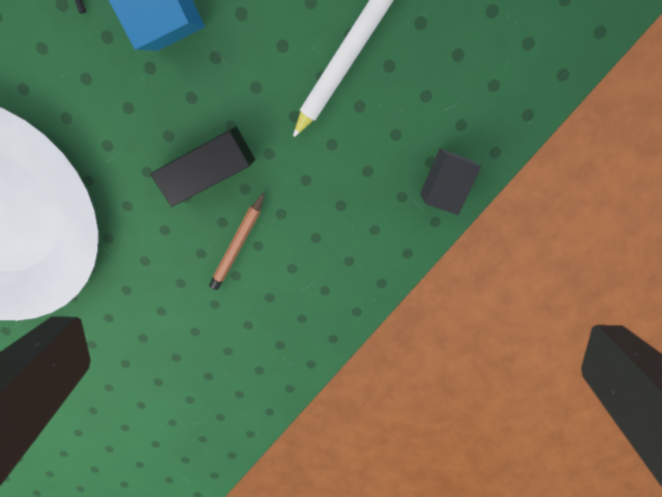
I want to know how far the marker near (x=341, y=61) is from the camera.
It's 30.7 cm away.
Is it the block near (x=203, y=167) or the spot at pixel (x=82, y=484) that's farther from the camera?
My answer is the spot at pixel (x=82, y=484).
